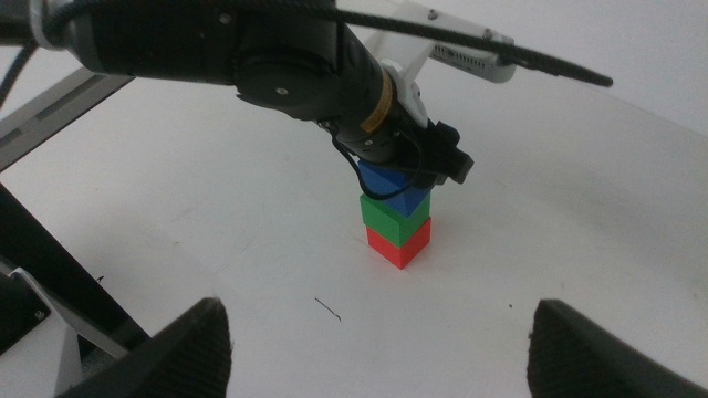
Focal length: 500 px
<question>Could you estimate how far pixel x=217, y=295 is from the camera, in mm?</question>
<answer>544 millimetres</answer>
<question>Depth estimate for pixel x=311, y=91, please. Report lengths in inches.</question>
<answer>9.8 inches</answer>
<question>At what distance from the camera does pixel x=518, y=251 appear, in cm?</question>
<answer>54.1 centimetres</answer>
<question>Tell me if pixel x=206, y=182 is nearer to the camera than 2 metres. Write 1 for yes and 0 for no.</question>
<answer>1</answer>
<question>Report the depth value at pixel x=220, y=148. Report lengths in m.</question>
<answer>0.670 metres</answer>
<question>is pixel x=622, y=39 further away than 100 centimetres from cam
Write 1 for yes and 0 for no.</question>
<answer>0</answer>
